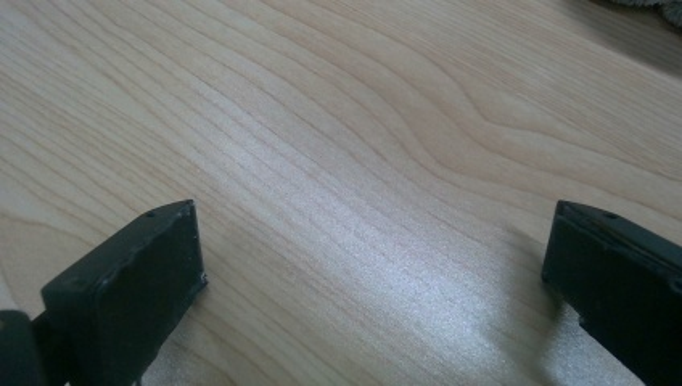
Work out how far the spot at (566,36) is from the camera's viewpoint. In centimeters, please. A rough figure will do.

Around 14 centimeters.

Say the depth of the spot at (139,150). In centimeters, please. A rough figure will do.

Around 11 centimeters.

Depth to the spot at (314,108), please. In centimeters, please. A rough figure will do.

Around 12 centimeters.

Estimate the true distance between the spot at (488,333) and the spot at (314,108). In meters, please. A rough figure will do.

Around 0.09 meters.

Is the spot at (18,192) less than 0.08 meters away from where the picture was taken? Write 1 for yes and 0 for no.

0

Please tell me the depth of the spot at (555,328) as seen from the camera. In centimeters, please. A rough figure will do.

Around 9 centimeters.

